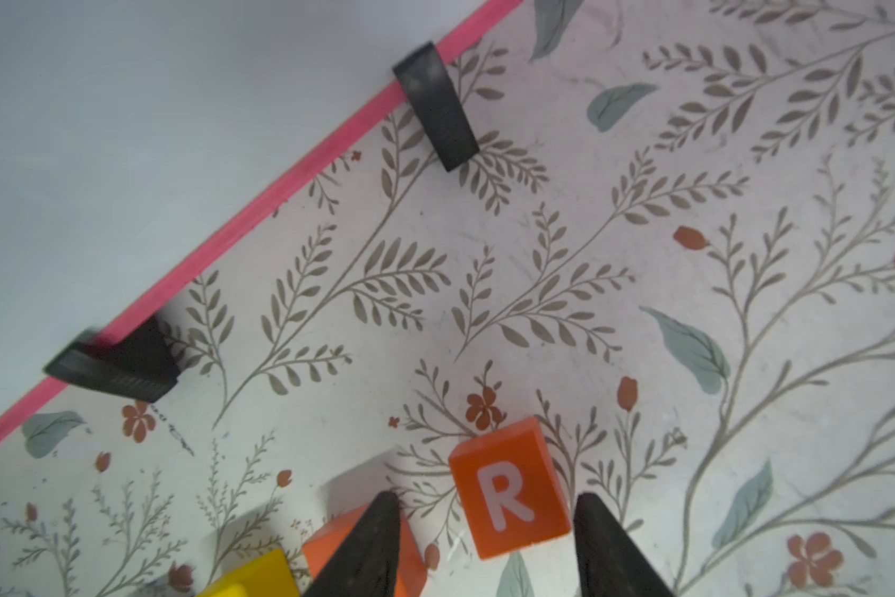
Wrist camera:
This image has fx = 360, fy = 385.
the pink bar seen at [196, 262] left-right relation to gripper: left
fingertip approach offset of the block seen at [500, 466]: 1.4 cm
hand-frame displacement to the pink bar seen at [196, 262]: 9.6 cm to the left, 5.0 cm up, 4.8 cm forward
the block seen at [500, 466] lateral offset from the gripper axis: 0.3 cm to the right
